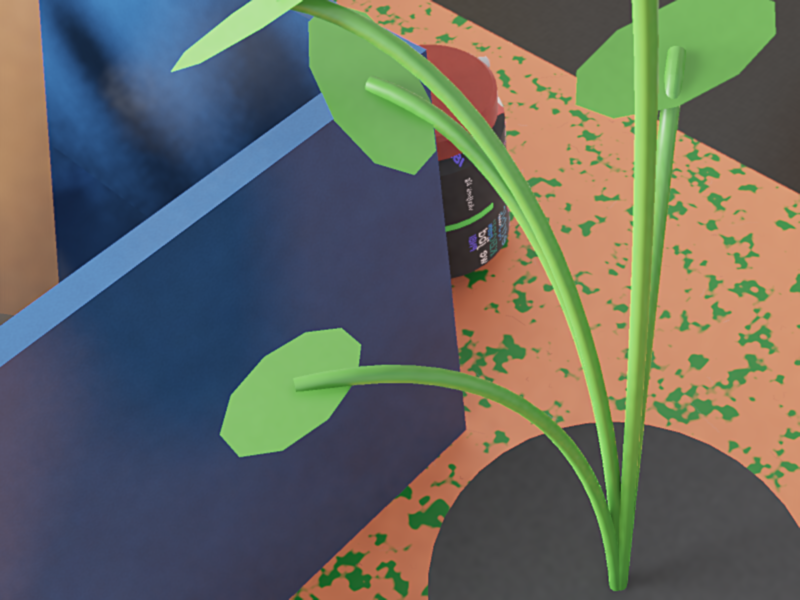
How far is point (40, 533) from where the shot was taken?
0.35 m

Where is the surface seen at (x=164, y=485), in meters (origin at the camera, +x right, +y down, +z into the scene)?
(-0.078, 0.062, 0.385)

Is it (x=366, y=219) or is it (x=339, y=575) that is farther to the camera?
(x=339, y=575)

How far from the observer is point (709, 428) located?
1.724 feet

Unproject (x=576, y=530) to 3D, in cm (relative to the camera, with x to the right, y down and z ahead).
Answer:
(5.8, 7.5, 37.8)

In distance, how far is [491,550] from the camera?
14.84 inches

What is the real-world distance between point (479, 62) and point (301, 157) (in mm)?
224

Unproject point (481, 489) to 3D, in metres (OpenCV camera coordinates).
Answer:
(0.028, 0.064, 0.392)

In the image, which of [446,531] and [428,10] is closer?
[446,531]

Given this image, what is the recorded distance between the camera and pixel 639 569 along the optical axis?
36.7 centimetres

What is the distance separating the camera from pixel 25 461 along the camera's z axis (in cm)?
33.0

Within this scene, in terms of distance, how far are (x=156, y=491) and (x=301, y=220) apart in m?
0.10

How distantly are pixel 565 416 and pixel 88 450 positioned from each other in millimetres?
255

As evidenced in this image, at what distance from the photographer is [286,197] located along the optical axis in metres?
0.36

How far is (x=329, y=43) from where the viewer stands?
26.0 centimetres

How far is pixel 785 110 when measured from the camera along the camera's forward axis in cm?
189.0

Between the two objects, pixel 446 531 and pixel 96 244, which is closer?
pixel 446 531

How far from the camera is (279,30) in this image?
0.41 meters

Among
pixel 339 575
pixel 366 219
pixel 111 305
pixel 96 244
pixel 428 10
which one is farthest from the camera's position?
pixel 428 10

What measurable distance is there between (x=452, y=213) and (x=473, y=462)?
119mm

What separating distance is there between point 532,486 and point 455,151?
193mm

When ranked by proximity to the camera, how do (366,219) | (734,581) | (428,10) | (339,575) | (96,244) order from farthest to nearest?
(428,10), (96,244), (339,575), (366,219), (734,581)

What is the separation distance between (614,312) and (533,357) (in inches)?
1.91
